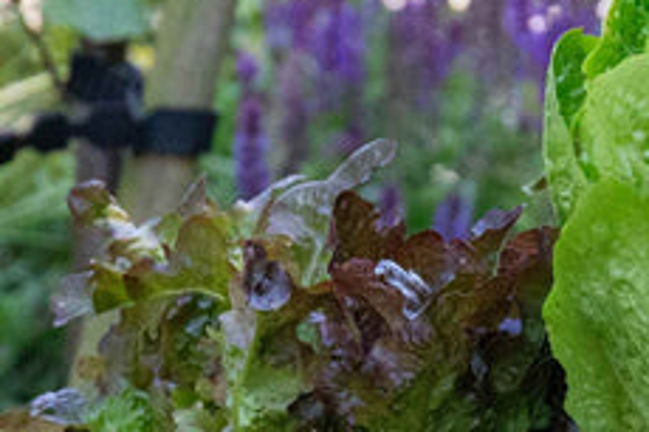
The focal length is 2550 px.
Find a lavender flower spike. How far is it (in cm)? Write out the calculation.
Pixel: (249, 131)
Edge pixels: (246, 52), (249, 199)
Size in pixels = √((249 - 246)² + (199 - 52)²) = 147 px
Real size ≈ 7.6 cm
Depth = focal length · real size / size in pixels = 2550 · 7.6 / 147 = 131.8 cm
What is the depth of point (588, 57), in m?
0.76
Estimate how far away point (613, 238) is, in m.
0.72
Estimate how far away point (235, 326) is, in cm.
76.5
